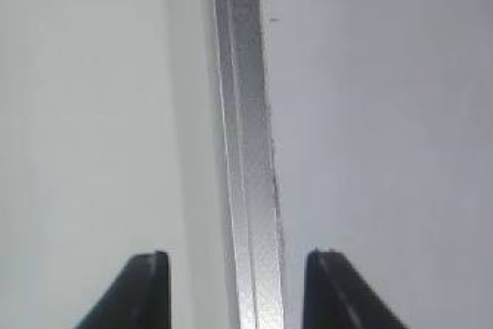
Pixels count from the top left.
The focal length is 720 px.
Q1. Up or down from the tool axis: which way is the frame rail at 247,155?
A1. To aim directly at the frame rail at 247,155, the end effector must shift, in its own frame, down.

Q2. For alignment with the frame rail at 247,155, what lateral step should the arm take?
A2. The lateral offset of the frame rail at 247,155 from the gripper fingertips is 0.6 centimeters right.

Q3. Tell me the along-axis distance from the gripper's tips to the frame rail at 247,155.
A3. Moving straight along its axis, the tool tip reaches the level of the frame rail at 247,155 after 18.9 centimeters.

